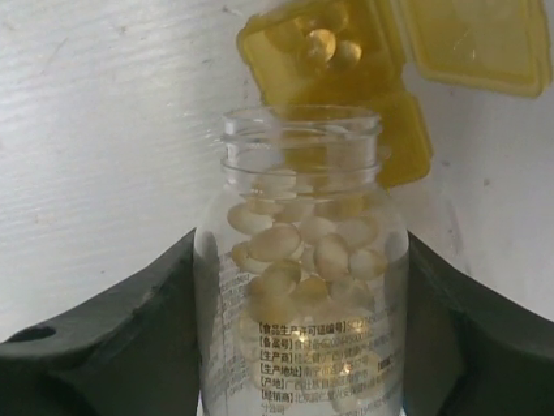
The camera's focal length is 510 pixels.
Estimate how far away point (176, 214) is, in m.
0.189
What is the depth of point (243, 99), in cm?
16.5
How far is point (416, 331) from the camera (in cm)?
11.1
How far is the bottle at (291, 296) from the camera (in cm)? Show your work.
Physical size ≈ 4.8 cm
Edges: (196, 296), (406, 296)
Apparent size = 406 − 196 = 210 px
Distance = focal length × physical size / apparent size = 510 × 4.8 / 210 = 11.7 cm
